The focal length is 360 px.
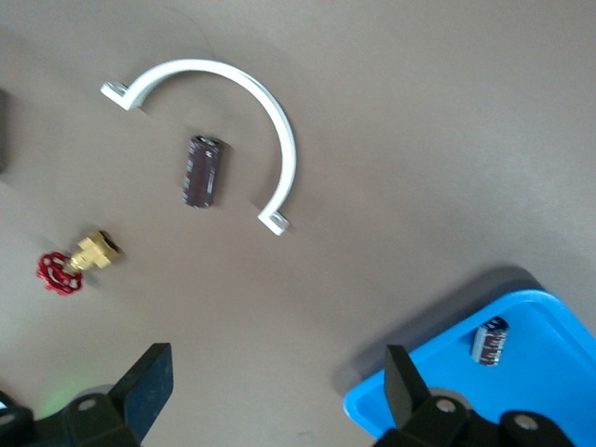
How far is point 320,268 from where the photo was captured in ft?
1.25

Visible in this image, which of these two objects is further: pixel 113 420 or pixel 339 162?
pixel 339 162

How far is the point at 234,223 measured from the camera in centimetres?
37.0

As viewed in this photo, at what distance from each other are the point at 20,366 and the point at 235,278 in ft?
1.18

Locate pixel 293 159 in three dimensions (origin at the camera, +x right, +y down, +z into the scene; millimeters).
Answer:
(-6, -60, 319)

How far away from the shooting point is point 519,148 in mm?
311

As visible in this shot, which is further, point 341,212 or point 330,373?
point 330,373

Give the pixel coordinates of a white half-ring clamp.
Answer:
[284, 141]

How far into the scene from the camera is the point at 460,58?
0.29 m

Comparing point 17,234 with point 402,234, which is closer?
point 402,234

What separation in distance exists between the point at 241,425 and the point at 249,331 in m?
0.17

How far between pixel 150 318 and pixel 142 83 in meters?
0.27

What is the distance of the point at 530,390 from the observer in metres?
0.42

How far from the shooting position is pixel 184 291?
1.356ft

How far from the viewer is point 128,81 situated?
0.32m

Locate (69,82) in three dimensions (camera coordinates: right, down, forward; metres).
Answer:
(-0.212, -0.133, 0.327)

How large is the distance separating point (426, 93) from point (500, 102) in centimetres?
6.2

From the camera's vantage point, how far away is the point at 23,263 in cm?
42.1
